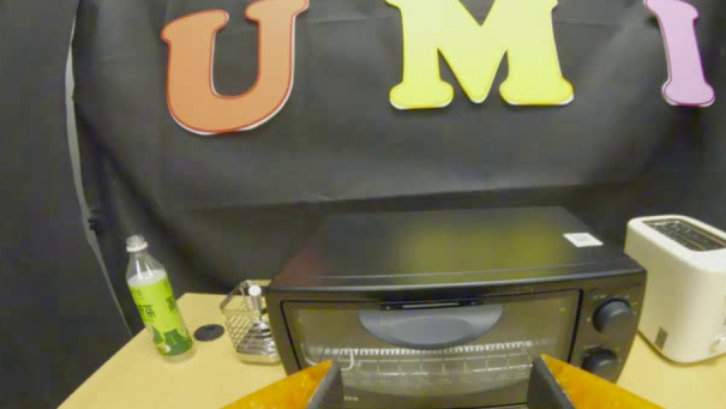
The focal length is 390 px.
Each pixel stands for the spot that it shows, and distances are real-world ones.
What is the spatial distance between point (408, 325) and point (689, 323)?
32.3 centimetres

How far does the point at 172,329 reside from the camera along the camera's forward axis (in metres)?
0.465

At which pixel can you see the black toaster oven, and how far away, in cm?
(453, 307), 27.0 cm

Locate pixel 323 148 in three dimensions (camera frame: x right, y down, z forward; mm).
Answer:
(-71, -113, 683)

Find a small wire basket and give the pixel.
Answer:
[249,319]

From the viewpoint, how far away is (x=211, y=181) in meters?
0.702

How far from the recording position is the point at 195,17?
68.5 cm

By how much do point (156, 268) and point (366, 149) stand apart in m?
0.404

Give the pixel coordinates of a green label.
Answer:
(157, 299)

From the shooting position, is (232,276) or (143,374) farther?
(232,276)

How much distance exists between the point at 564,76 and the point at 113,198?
3.142ft

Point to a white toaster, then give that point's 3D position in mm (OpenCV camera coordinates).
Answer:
(693,281), at (338, 89, 294)

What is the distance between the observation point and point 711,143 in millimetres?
581

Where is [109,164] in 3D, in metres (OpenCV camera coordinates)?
(-0.558, -0.105, 0.723)

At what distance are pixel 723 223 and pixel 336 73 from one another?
898 mm

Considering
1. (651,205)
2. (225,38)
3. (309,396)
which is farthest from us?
(225,38)

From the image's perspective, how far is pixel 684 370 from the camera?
0.303 m

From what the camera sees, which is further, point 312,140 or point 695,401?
point 312,140

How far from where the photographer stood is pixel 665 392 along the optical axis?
0.280 m

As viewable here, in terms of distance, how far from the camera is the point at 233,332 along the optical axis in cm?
46.6

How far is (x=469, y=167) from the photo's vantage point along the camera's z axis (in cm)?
64.8
